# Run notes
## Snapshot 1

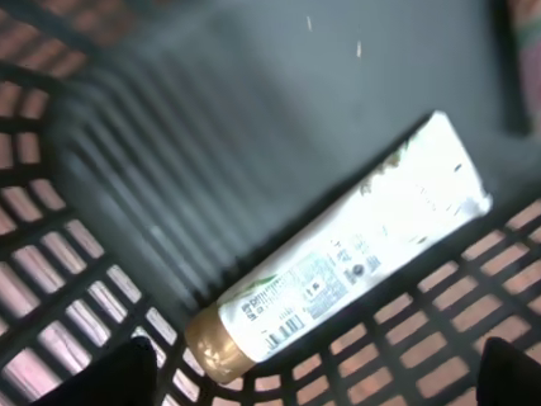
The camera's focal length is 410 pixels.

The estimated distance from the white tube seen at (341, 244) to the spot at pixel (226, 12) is 15 centimetres.
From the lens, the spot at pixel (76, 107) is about 26 centimetres away.
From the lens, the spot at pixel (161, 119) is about 26 centimetres away.
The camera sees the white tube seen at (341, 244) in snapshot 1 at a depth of 24 centimetres.
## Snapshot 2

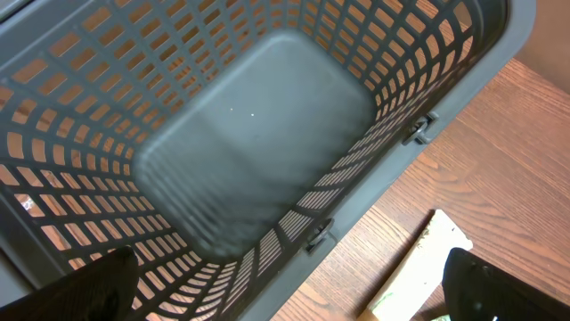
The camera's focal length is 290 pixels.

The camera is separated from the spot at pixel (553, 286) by 44 centimetres.
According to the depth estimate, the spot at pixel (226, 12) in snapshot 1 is 25 centimetres from the camera.
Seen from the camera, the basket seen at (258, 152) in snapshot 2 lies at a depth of 44 centimetres.
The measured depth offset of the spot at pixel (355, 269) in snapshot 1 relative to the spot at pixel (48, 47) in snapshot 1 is 4 centimetres.
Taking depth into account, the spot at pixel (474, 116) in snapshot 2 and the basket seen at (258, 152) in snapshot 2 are 38 centimetres apart.
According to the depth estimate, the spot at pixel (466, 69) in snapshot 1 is 26 centimetres from the camera.
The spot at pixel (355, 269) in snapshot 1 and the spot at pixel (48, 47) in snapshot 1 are 20 centimetres apart.
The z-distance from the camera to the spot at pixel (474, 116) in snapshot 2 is 50 centimetres.
